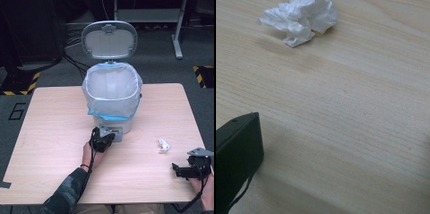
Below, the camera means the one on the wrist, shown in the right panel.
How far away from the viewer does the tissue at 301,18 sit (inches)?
Roughly 4.6 inches.
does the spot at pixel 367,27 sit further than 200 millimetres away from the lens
Nope.
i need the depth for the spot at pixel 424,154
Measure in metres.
Roughly 0.095 metres.
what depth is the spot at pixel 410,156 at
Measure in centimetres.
Roughly 9.5 centimetres.
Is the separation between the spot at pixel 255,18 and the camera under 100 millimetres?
Nope.
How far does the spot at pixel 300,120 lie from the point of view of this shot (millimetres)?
Roughly 108 millimetres.
